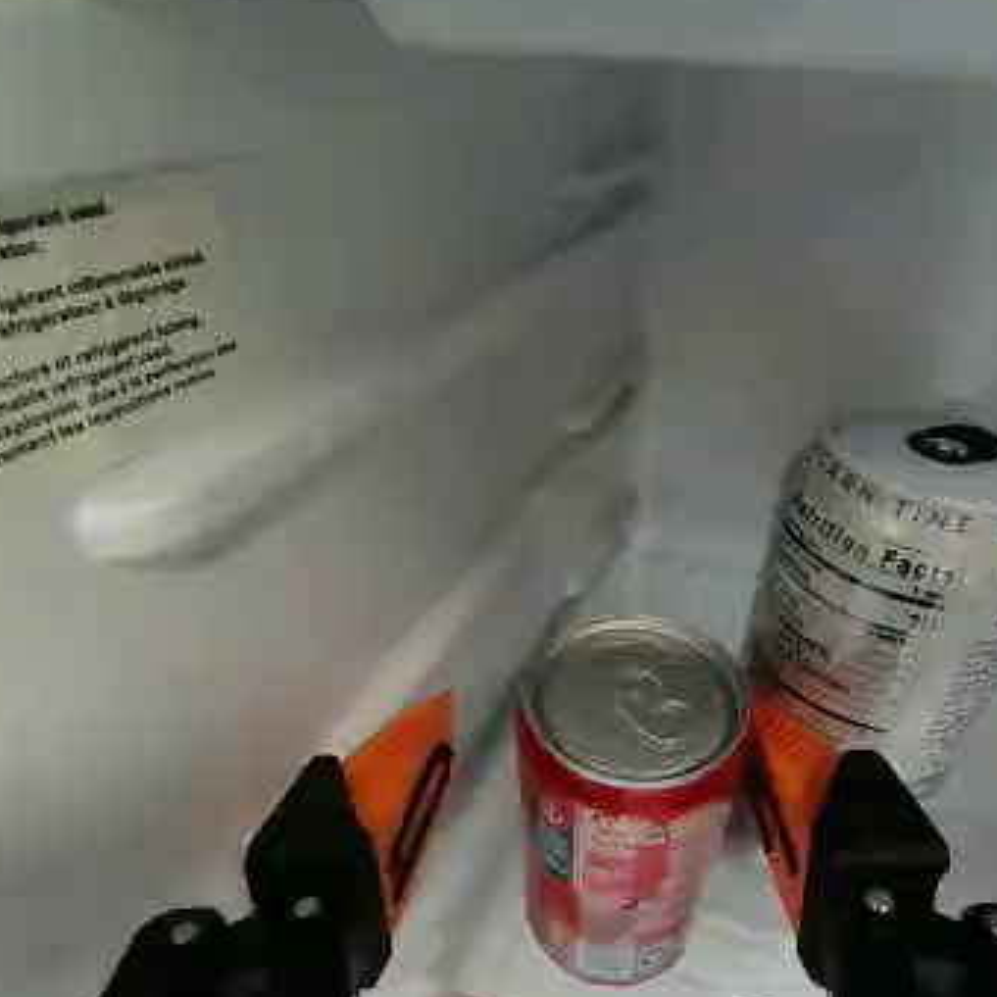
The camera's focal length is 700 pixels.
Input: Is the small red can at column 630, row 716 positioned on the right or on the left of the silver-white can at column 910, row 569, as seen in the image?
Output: left
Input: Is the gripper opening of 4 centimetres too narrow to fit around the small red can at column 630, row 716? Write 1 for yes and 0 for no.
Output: 1
